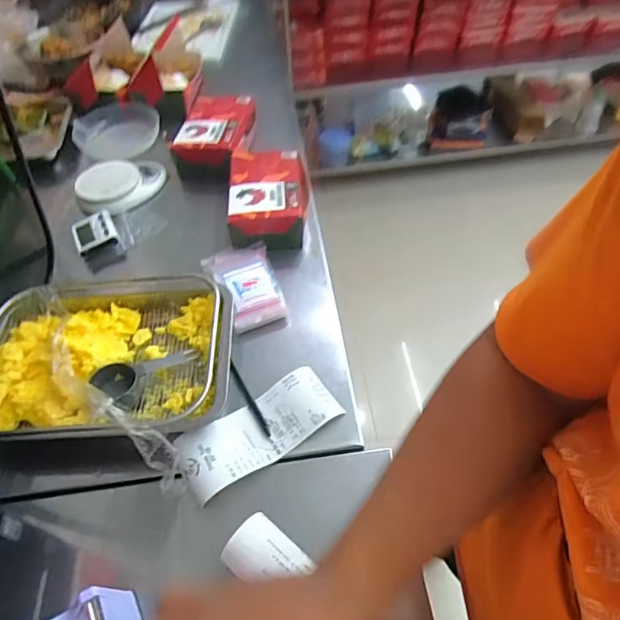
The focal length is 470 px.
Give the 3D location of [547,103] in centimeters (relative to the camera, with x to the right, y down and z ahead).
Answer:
(104.7, -91.2, 205.6)

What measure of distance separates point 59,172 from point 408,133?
62.07 inches

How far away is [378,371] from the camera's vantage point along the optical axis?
239.5 cm

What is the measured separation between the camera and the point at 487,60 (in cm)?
201.8

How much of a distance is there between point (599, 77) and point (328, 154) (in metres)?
1.264

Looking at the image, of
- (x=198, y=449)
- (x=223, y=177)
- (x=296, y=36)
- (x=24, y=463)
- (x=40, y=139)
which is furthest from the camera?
(x=296, y=36)

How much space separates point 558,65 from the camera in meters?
1.986

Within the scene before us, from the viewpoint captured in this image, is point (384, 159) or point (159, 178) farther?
point (384, 159)

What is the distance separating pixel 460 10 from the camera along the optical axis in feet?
5.970

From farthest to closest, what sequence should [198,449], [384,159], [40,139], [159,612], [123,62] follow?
[384,159] > [123,62] > [40,139] > [198,449] > [159,612]

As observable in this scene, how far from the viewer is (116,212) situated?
804 millimetres

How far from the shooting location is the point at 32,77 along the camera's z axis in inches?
43.12

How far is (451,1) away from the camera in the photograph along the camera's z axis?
177.5 centimetres

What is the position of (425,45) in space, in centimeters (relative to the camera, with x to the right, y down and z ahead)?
(48.6, -110.8, 195.5)

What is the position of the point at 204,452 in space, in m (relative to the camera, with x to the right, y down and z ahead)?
(-0.117, 0.158, 0.516)

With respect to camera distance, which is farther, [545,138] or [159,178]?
[545,138]

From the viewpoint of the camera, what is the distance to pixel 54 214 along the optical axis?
3.101 feet

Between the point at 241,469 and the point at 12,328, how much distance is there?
37.5 cm

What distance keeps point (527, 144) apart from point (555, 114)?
18.7cm

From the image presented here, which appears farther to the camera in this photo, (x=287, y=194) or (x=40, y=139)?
(x=40, y=139)

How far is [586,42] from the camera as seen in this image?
1999mm

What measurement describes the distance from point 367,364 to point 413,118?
1246 millimetres

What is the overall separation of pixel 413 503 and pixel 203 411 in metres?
0.280
